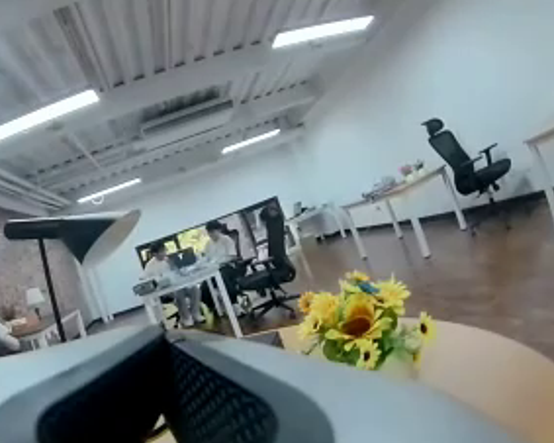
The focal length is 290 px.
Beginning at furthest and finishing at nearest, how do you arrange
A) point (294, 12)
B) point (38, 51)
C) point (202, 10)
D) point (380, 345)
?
point (294, 12), point (202, 10), point (38, 51), point (380, 345)

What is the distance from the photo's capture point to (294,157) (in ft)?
19.908

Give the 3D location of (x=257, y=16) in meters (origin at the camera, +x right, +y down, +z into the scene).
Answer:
(-0.072, -2.219, 2.843)

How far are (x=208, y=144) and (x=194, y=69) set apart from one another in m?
2.282

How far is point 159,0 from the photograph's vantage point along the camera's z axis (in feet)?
6.413

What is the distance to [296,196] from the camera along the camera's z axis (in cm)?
610.0

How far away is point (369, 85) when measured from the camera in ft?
14.430

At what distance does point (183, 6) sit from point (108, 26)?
2.363 feet

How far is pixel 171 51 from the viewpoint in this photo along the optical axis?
2712 millimetres

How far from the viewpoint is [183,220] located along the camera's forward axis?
17.479 ft

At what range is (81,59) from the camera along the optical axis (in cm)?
207.9

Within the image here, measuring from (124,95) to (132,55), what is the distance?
542 millimetres

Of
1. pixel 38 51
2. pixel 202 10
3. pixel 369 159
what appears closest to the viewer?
pixel 38 51

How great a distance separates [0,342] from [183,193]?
13.666 feet

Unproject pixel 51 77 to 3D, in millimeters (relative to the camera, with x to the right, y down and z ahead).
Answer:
(-2075, -1386, 2027)

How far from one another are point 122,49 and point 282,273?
9.449ft

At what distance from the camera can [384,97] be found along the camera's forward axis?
424.6cm

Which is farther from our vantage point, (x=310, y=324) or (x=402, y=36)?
(x=402, y=36)

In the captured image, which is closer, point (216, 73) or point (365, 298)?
point (365, 298)

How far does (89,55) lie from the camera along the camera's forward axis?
2093 millimetres

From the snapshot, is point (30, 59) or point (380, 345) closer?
point (380, 345)

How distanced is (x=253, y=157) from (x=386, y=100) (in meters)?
2.625

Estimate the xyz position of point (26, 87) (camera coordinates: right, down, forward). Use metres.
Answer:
(-2.325, -1.284, 1.928)
